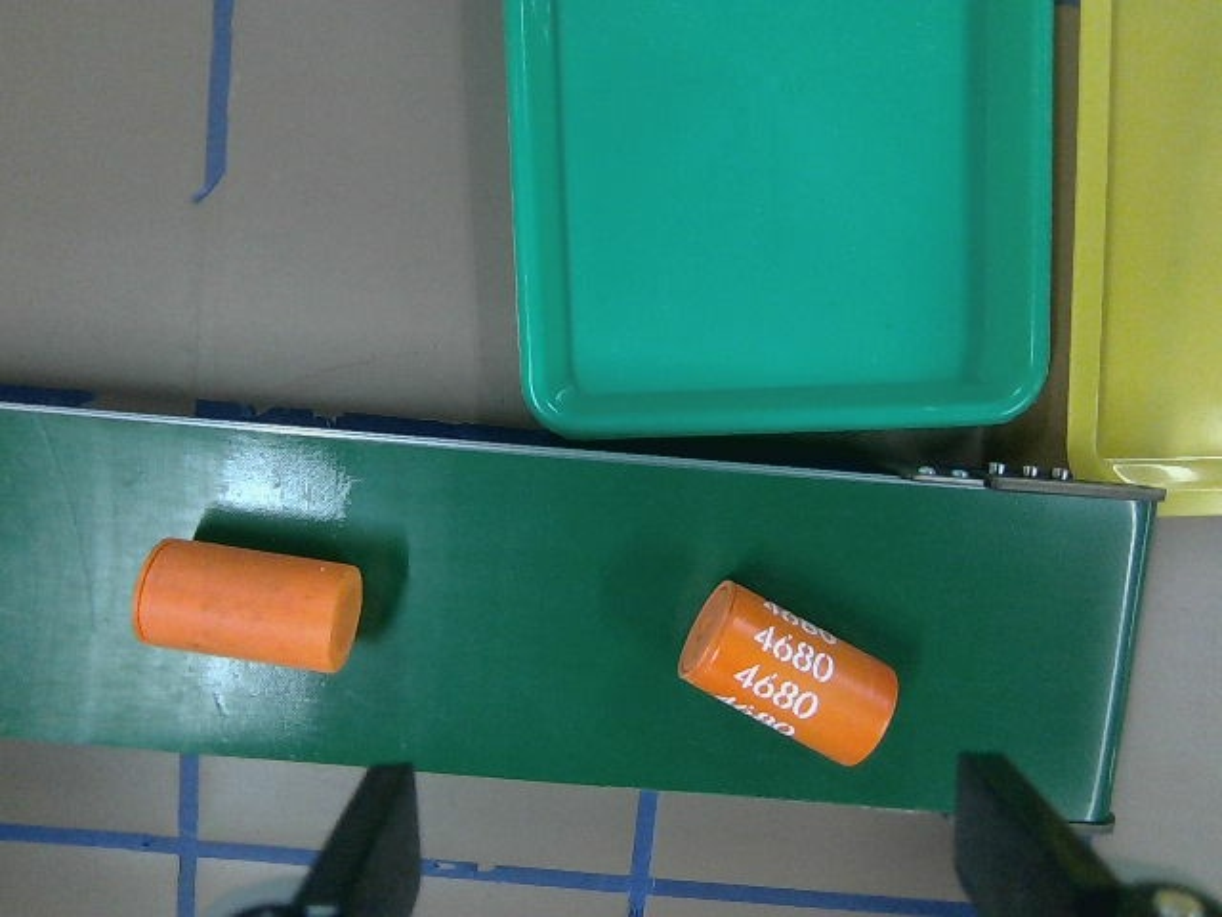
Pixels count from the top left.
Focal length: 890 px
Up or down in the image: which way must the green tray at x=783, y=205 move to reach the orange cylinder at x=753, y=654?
down
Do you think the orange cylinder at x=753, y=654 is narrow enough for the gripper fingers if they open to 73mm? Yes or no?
yes
